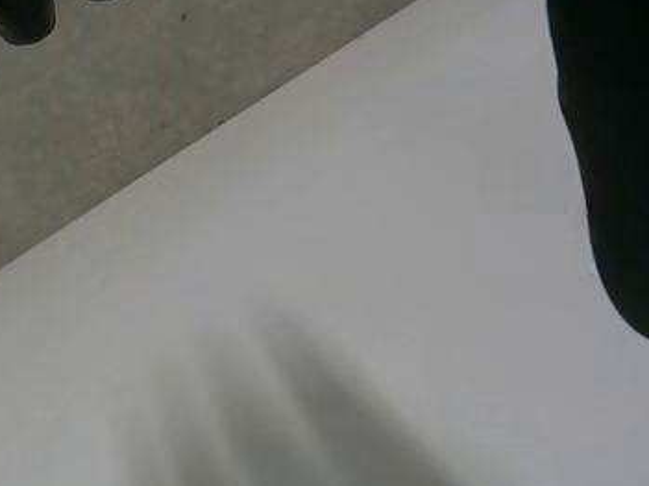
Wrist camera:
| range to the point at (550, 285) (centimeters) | 26.4 |
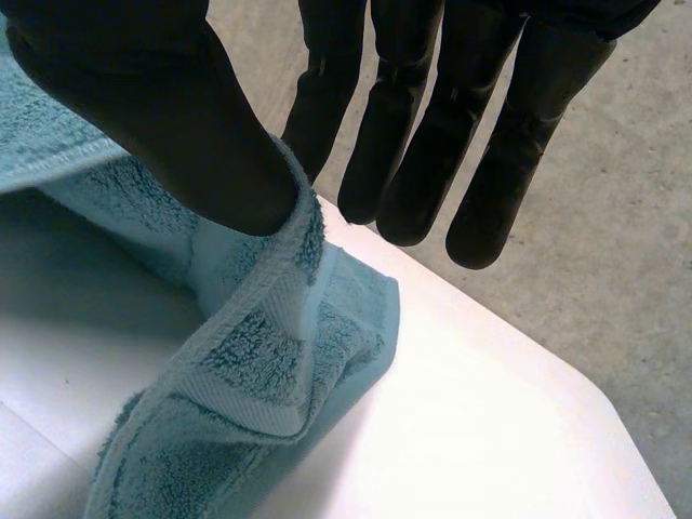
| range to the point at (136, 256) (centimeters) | 26.3 |
